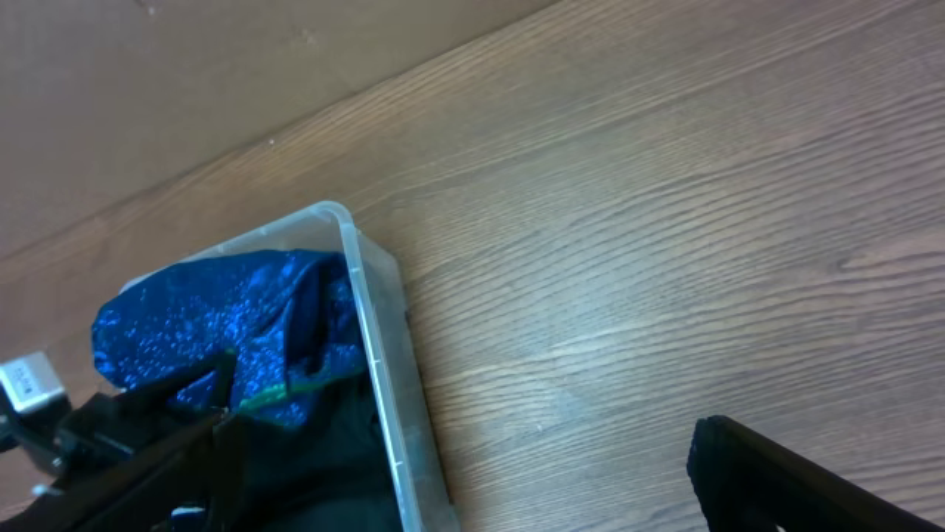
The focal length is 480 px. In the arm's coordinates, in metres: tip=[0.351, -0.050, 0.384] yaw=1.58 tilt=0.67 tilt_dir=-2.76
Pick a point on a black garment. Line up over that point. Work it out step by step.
Black garment: at (319, 486)
Going straight down, the gripper lands at: (582, 375)
Offset right in the image ≈ -0.217 m
Offset up in the image ≈ -0.094 m
Image right, in the arm's axes = (cos(yaw), sin(yaw)) = (cos(1.58), sin(1.58)) = (-0.009, 1.000)
Image up, in the arm's axes = (-sin(yaw), cos(yaw)) = (-1.000, -0.009)
Move = offset right × image right + offset up × image up = -0.217 × (-0.009, 1.000) + (-0.094) × (-1.000, -0.009) = (0.096, -0.216) m
New position = tip + move = (0.351, -0.050) + (0.096, -0.216) = (0.447, -0.266) m
Distance to move = √(0.096² + (-0.216)²) = 0.236 m
Lined up to begin with (within 0.02 m)? 0.236 ≥ 0.02, so no
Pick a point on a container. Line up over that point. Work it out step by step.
Container: at (319, 229)
Going straight down, the gripper lands at: (582, 375)
Offset right in the image ≈ -0.231 m
Offset up in the image ≈ 0.134 m
Image right, in the arm's axes = (cos(yaw), sin(yaw)) = (cos(1.58), sin(1.58)) = (-0.009, 1.000)
Image up, in the arm's axes = (-sin(yaw), cos(yaw)) = (-1.000, -0.009)
Move = offset right × image right + offset up × image up = -0.231 × (-0.009, 1.000) + 0.134 × (-1.000, -0.009) = (-0.132, -0.232) m
New position = tip + move = (0.351, -0.050) + (-0.132, -0.232) = (0.219, -0.282) m
Distance to move = √((-0.132)² + (-0.232)²) = 0.267 m
Lined up to begin with (within 0.02 m)? 0.267 ≥ 0.02, so no
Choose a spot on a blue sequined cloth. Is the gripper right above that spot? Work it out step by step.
Blue sequined cloth: at (257, 305)
Going straight down, the gripper lands at: (582, 375)
Offset right in the image ≈ -0.264 m
Offset up in the image ≈ 0.059 m
Image right, in the arm's axes = (cos(yaw), sin(yaw)) = (cos(1.58), sin(1.58)) = (-0.009, 1.000)
Image up, in the arm's axes = (-sin(yaw), cos(yaw)) = (-1.000, -0.009)
Move = offset right × image right + offset up × image up = -0.264 × (-0.009, 1.000) + 0.059 × (-1.000, -0.009) = (-0.057, -0.265) m
New position = tip + move = (0.351, -0.050) + (-0.057, -0.265) = (0.294, -0.315) m
Distance to move = √((-0.057)² + (-0.265)²) = 0.271 m
Lined up (within 0.02 m)? 0.271 ≥ 0.02, so no
